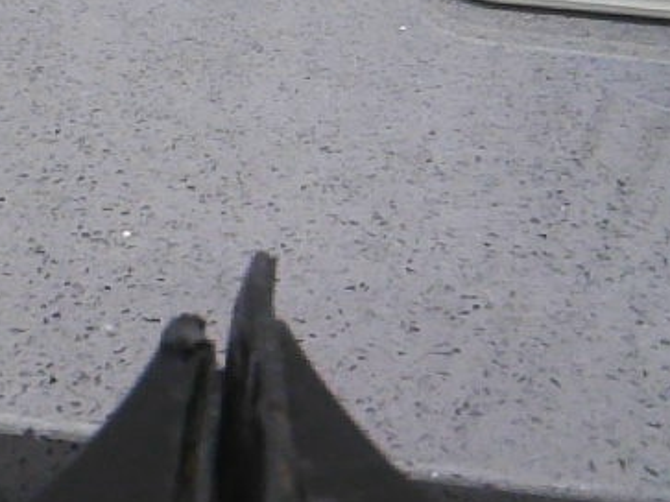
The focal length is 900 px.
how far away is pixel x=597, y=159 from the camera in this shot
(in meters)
0.307 m.
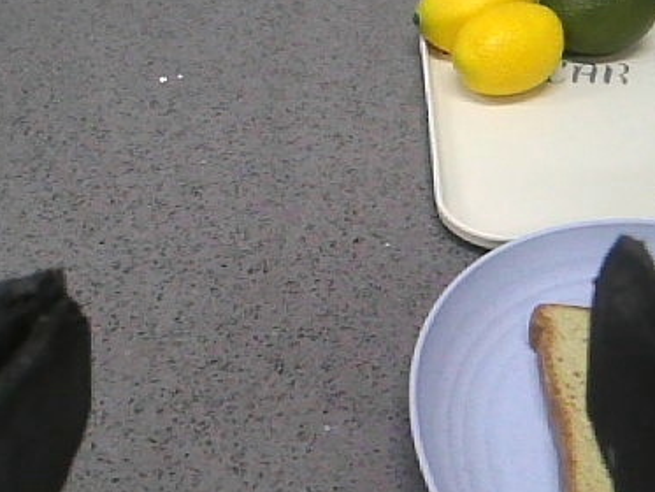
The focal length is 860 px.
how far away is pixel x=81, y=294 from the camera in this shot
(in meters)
0.417 m.
